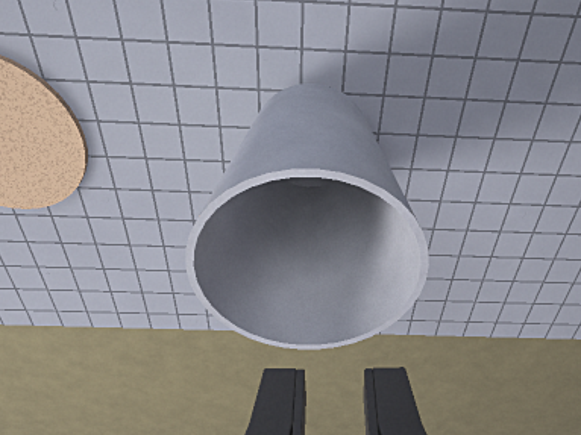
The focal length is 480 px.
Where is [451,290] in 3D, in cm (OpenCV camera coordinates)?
(11.5, 5.2, 33.4)

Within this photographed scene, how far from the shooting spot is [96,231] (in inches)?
12.41

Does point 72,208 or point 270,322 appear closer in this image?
point 270,322

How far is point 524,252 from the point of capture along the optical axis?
1.017 feet

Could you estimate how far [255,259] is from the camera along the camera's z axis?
0.229 m

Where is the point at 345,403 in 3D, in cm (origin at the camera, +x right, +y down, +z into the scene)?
(18.7, 63.8, 160.6)

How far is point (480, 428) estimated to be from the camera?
167.4 centimetres

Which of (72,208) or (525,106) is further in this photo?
(72,208)

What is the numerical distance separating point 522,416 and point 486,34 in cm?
175.8

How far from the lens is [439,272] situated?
0.324 m

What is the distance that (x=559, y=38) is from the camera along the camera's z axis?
22.9 centimetres

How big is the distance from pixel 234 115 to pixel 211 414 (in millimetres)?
1608

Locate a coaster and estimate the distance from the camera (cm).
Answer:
(5, 131), 27.1 cm

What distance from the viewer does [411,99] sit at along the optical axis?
0.826 ft

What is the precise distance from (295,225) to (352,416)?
1.570 metres

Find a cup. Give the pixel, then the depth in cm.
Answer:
(307,229), 25.7 cm

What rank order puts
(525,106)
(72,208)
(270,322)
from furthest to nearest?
(72,208), (525,106), (270,322)

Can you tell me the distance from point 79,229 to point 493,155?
0.258m

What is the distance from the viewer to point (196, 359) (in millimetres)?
1488
